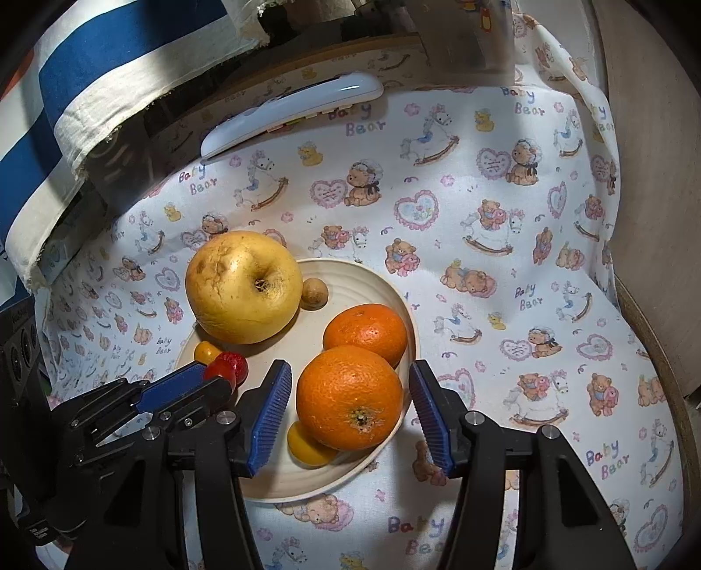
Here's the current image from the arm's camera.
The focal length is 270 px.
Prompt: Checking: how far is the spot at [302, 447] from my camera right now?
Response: about 12.1 cm

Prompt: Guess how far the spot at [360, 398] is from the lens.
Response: about 10.2 cm

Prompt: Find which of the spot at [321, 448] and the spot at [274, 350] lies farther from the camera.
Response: the spot at [274, 350]

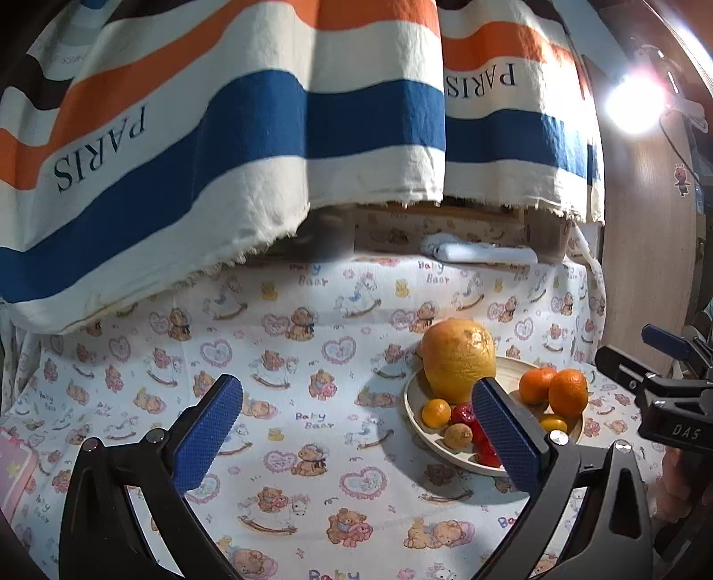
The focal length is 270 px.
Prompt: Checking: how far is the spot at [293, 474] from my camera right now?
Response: about 18.1 cm

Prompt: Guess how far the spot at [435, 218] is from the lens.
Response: about 40.9 cm

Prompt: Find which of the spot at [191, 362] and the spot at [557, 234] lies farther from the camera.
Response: the spot at [557, 234]

